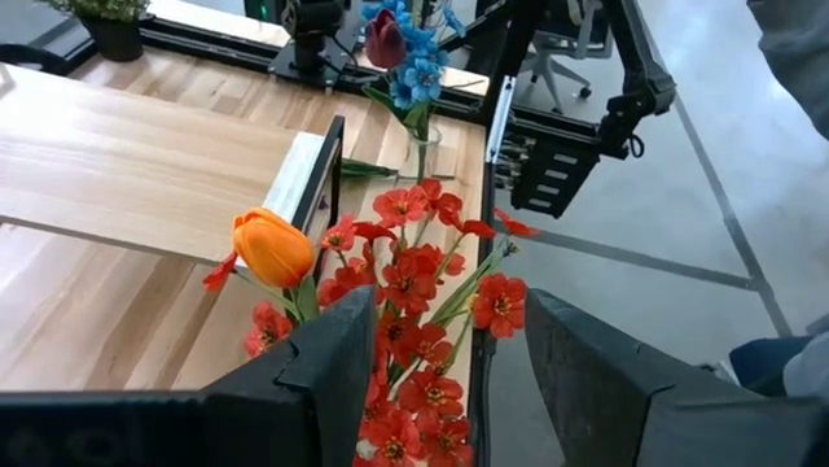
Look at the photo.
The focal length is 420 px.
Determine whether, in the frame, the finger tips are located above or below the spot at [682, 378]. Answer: In the frame, the finger tips are above the spot at [682, 378].
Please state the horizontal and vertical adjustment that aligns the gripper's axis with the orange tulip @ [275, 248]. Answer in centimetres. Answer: It's 8.0 centimetres left and 2.0 centimetres down.
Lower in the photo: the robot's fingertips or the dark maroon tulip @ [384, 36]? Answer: The robot's fingertips are lower in the photo.
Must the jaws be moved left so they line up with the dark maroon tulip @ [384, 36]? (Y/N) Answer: Y.
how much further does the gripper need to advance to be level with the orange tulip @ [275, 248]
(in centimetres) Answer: 9.4 centimetres ahead.
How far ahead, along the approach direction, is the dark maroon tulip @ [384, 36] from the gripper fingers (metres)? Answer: 0.306 metres ahead.
